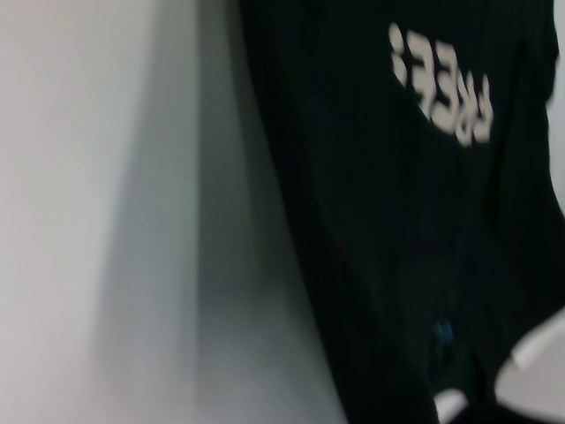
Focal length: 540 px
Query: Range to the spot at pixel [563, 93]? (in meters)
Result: Roughly 0.615 meters
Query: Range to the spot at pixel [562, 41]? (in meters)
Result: Roughly 0.604 meters
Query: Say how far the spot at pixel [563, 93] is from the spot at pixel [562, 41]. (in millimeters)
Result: Roughly 57 millimeters
